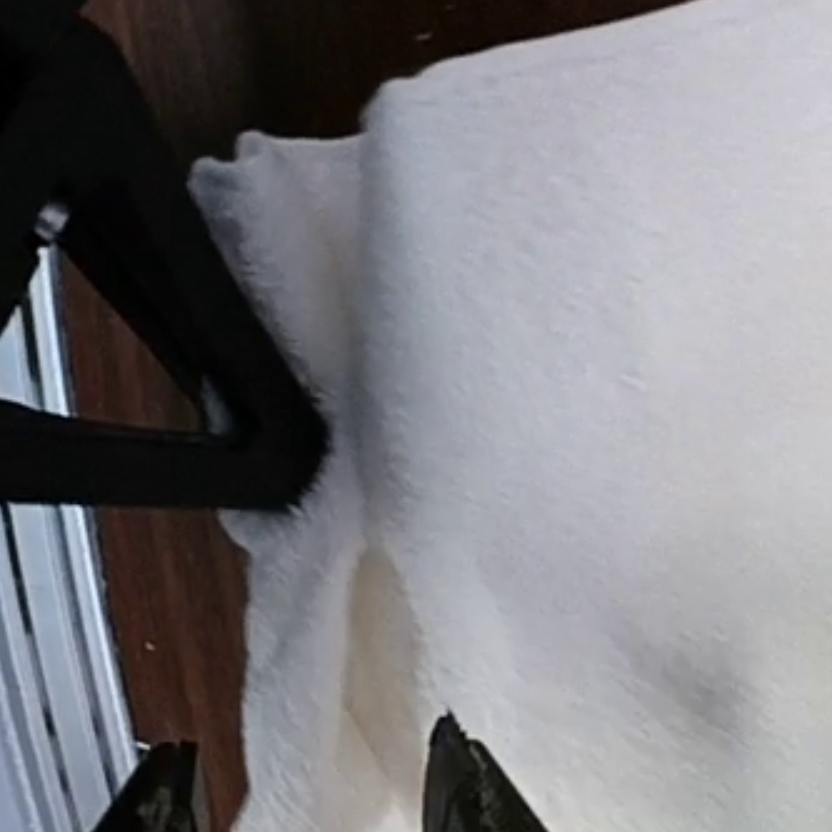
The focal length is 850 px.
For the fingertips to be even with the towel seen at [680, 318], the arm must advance 36 millimetres.
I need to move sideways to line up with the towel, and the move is 50 millimetres right.
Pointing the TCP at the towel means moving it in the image up.
